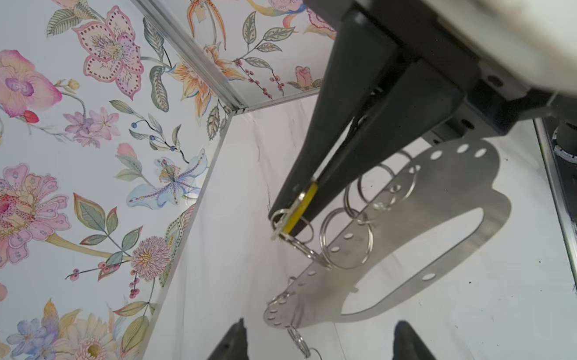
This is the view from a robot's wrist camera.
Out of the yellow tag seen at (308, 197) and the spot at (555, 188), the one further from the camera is the spot at (555, 188).
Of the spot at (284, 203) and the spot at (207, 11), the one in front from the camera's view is the spot at (284, 203).
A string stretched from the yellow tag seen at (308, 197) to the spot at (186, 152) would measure 77 centimetres.
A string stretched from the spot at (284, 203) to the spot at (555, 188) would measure 45 centimetres.
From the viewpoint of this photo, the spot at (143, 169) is 73 centimetres away.
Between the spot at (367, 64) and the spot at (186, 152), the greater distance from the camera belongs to the spot at (186, 152).
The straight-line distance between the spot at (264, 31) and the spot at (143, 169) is 42 centimetres.
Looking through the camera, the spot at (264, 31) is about 73 centimetres away.
